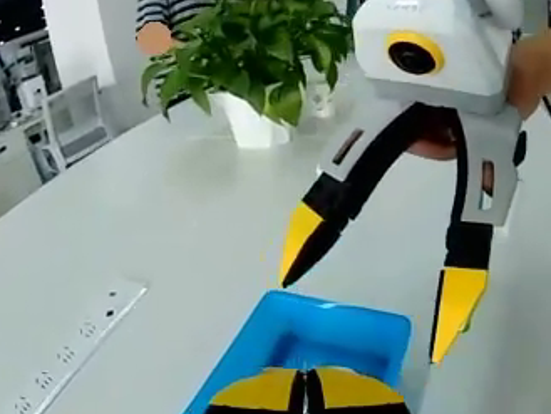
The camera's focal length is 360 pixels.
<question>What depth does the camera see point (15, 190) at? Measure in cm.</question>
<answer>191.6</answer>
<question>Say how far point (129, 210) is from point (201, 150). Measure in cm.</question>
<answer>24.2</answer>
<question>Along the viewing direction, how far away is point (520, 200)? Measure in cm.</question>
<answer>40.6</answer>
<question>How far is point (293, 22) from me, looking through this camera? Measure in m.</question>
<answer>0.565</answer>
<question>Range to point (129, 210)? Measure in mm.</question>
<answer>578</answer>
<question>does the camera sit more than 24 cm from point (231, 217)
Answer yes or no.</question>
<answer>yes</answer>
